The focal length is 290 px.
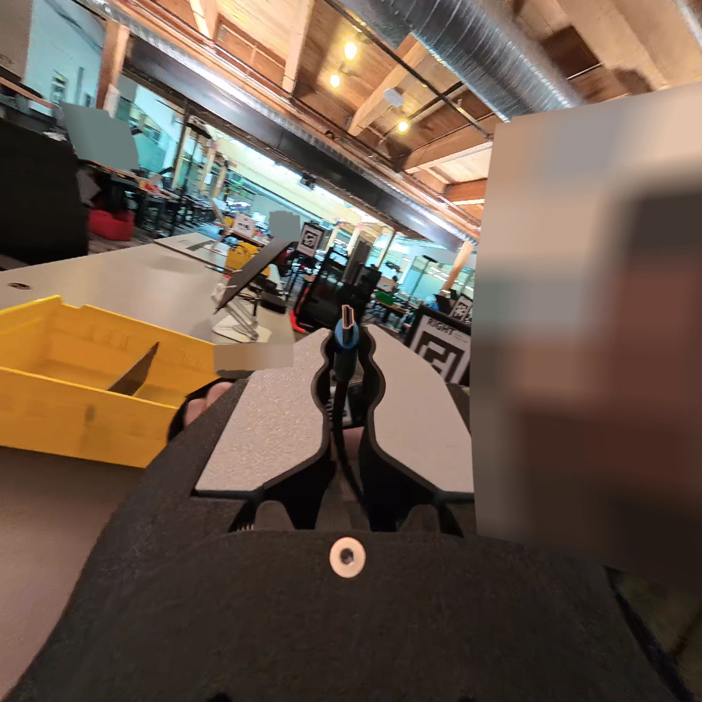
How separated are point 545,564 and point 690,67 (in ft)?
11.177

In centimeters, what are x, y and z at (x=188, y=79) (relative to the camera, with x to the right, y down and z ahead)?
(-261.1, -436.1, 473.1)

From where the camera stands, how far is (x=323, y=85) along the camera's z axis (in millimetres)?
4608

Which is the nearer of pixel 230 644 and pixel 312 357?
pixel 230 644

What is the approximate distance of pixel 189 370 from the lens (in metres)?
0.517

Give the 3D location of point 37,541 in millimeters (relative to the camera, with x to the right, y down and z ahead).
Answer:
(-272, 165, 256)

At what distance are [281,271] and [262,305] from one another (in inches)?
140.36

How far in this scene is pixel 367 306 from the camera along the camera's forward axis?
7.601 ft

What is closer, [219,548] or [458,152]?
[219,548]

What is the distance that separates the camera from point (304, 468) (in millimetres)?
68

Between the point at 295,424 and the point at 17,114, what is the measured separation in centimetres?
515.0

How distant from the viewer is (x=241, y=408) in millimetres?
84

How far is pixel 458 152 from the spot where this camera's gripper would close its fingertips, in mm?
4984

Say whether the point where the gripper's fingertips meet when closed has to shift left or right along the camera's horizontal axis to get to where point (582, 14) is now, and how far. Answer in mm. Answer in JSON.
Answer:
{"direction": "right", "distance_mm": 1380}

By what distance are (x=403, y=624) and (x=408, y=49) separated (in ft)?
14.473

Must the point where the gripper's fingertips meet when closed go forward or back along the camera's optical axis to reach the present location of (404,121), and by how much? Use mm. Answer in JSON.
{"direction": "forward", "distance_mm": 4310}

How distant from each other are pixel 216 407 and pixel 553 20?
384.3cm

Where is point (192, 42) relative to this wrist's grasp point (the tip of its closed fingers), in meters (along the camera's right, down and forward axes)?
(-2.312, -4.509, 4.165)

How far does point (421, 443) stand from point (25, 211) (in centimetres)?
162.6

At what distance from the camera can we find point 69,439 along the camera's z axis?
0.323m

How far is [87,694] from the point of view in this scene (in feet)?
0.119

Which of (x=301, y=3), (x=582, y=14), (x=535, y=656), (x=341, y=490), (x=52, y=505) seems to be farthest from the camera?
(x=301, y=3)

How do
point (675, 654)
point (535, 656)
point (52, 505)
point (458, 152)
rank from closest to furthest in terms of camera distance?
point (535, 656), point (675, 654), point (52, 505), point (458, 152)

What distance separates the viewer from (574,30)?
2334 mm

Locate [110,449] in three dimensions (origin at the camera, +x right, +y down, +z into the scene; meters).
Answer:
(-0.276, 0.114, 0.338)

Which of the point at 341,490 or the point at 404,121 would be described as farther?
the point at 404,121

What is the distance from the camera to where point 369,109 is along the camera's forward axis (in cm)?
422.6
